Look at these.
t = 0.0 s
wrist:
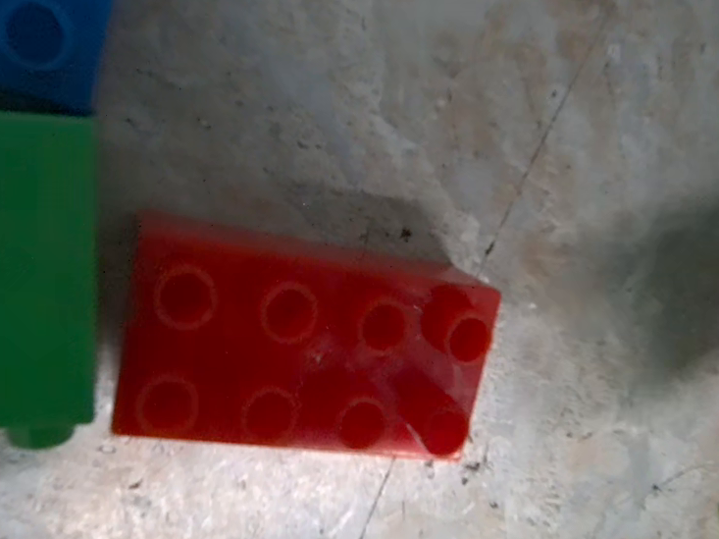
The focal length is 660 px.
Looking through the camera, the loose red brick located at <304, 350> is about 10.9 cm away.
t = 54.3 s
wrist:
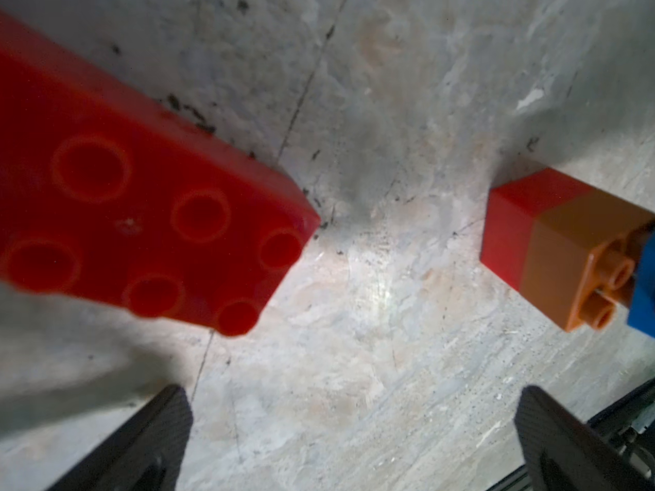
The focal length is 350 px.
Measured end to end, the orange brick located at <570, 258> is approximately 4.5 cm.
